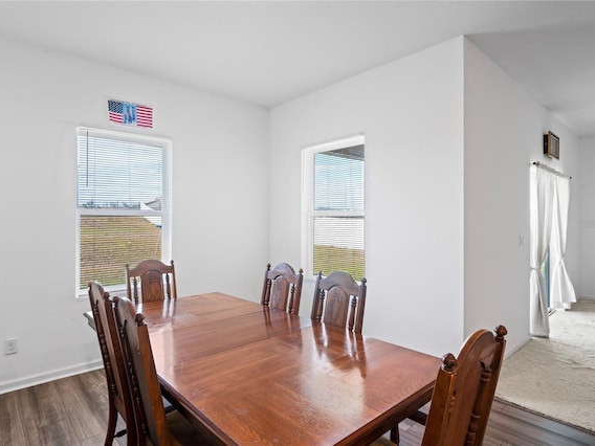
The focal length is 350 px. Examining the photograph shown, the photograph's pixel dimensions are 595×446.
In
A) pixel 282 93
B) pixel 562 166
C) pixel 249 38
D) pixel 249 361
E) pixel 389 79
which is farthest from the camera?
pixel 562 166

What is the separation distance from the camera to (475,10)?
2.43 m

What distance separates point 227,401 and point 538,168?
4428mm

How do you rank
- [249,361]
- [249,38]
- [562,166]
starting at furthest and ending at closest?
[562,166]
[249,38]
[249,361]

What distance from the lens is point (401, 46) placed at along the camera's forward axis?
292cm

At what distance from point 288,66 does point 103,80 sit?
1.68 meters

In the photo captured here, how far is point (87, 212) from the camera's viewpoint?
305 centimetres

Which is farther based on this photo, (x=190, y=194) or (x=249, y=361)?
(x=190, y=194)

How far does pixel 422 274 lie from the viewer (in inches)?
118

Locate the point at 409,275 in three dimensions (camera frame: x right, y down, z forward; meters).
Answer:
(0.96, 0.46, 3.08)

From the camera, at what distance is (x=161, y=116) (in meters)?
3.48

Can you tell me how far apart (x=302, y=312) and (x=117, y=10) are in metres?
3.32

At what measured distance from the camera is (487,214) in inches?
122

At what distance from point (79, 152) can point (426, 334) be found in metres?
3.36

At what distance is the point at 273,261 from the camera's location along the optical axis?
4440 millimetres

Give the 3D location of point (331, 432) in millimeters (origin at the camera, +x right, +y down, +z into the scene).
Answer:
(95, 591, 997)

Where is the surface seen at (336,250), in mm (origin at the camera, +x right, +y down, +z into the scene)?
(428, 306, 3907)

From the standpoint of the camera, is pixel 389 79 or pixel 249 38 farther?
pixel 389 79

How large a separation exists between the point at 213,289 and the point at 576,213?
6.02 m

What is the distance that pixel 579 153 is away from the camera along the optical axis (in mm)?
6089

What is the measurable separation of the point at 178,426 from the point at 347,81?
3.26 metres

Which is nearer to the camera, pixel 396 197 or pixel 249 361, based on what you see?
pixel 249 361

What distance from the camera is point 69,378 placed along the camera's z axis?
2.85 m
